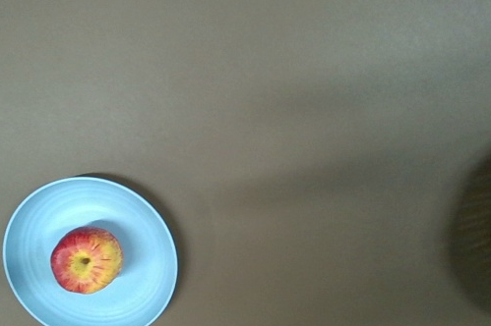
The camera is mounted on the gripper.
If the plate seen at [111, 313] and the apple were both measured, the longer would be the plate.
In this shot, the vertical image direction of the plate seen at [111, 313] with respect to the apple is down.
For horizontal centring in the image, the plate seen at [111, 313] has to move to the right.
